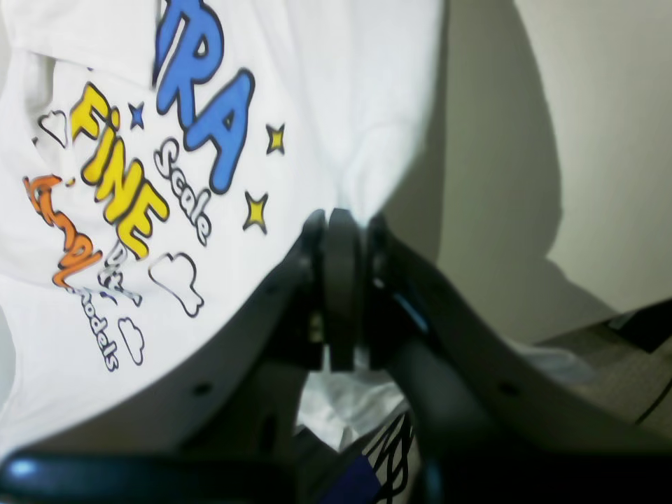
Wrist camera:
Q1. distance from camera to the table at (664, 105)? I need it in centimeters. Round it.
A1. It's 12 centimeters away.

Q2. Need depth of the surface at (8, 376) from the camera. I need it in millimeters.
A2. The depth is 546 millimeters.

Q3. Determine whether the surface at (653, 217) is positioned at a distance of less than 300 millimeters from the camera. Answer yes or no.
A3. yes

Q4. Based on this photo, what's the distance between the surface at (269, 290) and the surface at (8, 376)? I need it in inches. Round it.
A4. Around 25 inches, point to point.

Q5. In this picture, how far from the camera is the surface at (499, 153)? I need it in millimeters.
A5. I'd say 160 millimeters.

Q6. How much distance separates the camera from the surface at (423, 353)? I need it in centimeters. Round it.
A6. About 8 centimeters.

